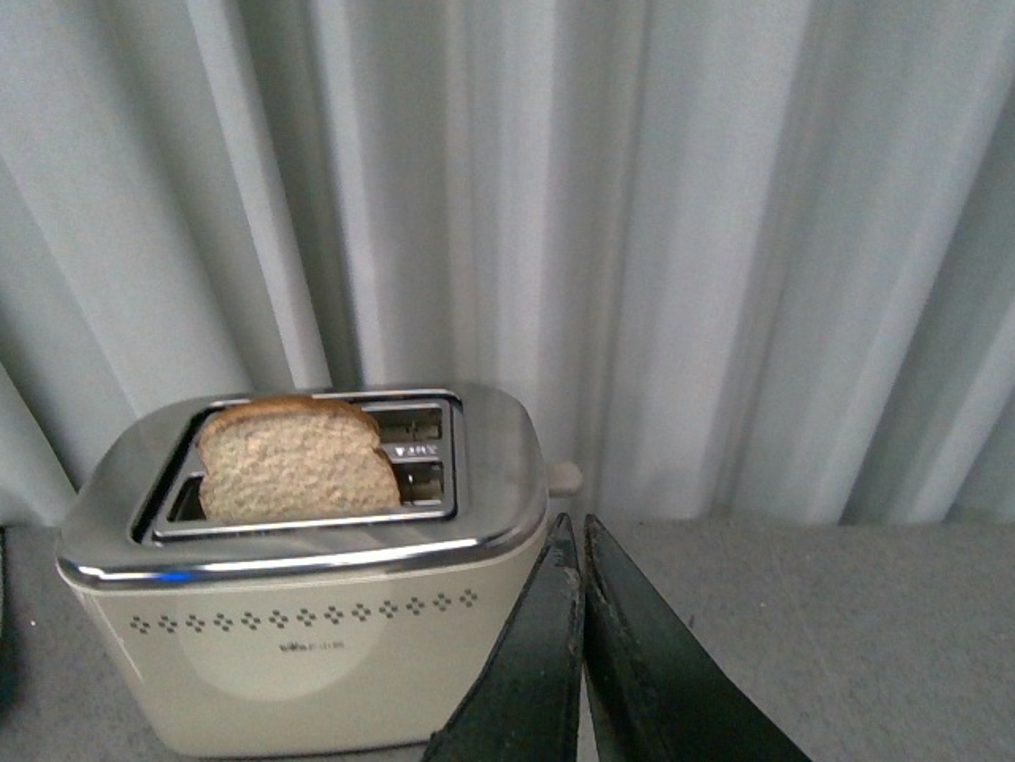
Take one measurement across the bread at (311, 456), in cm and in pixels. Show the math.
Physical size ≈ 9.1 cm
Endpoints: (204, 463), (383, 452)
Apparent size = √((383 − 204)² + (463 − 452)²) = 179 px
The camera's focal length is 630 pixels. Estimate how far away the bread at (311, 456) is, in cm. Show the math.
Distance from the camera = focal length × physical size ÷ apparent size = 630 × 9.1 ÷ 179 = 32.0 cm
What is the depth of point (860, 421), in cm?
51.6
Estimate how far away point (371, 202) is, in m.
0.427
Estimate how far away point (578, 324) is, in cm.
49.1
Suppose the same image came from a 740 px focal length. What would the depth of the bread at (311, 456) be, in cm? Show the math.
Distance from the camera = focal length × physical size ÷ apparent size = 740 × 9.1 ÷ 179 = 37.6 cm
